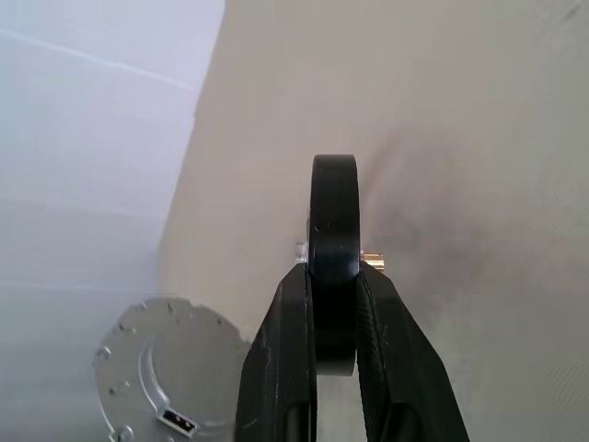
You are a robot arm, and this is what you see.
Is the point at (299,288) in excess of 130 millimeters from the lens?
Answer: no
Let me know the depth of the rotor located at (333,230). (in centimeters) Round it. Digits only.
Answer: 9
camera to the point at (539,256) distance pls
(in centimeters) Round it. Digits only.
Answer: 11
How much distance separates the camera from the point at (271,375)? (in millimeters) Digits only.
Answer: 63
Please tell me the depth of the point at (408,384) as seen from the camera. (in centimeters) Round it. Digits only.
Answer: 6
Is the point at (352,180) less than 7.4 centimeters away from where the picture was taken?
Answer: no
